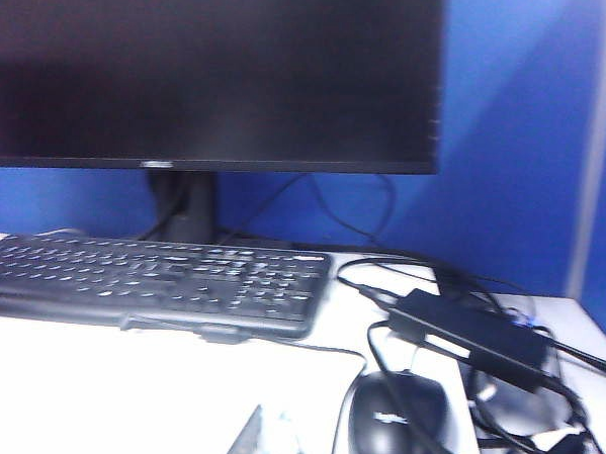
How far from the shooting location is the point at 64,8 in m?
0.493

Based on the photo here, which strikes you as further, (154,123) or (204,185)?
(204,185)

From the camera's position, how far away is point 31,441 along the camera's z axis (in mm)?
308

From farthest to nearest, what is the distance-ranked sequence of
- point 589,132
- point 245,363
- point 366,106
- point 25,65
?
point 589,132, point 25,65, point 366,106, point 245,363

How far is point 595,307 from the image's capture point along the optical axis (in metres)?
0.581

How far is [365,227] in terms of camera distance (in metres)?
0.663

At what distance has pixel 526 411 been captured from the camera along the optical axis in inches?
15.89

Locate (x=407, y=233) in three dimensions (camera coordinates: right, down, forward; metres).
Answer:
(0.149, 0.009, 0.655)

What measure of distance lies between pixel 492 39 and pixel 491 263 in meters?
0.296

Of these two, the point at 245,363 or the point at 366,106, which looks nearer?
the point at 245,363

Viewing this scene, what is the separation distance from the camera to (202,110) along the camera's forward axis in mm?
502

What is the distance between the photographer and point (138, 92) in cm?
50.8

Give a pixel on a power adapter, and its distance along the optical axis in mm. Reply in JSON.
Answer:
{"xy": [468, 333], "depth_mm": 392}

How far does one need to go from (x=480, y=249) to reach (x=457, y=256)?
0.104 feet

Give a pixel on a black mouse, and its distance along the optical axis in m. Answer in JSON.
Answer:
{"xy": [393, 426], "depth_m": 0.269}

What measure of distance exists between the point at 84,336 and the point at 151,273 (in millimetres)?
98

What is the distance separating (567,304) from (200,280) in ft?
1.610

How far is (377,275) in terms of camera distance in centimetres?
56.6

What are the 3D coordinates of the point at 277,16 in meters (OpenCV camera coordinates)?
(-0.025, -0.207, 0.458)
